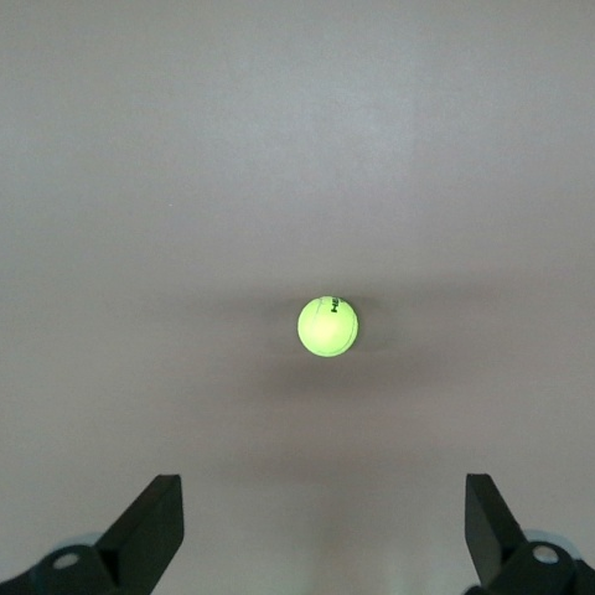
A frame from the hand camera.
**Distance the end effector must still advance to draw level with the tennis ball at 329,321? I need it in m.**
0.334 m

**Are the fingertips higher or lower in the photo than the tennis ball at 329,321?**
Lower

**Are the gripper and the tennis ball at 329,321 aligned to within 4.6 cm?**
Yep

